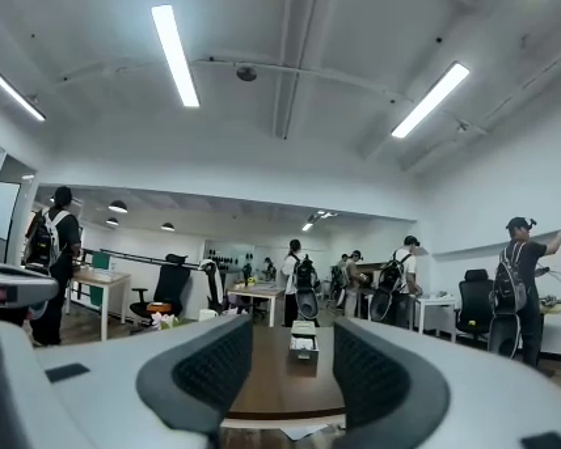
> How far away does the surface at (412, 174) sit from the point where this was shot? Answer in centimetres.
347.0 centimetres.
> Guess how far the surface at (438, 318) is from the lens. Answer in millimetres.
2712 millimetres.
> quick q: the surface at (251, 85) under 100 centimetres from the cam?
Nope.
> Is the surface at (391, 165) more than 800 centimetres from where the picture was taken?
Nope.
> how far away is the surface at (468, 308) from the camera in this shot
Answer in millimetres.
1954 millimetres.
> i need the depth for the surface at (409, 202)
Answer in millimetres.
3340 millimetres.
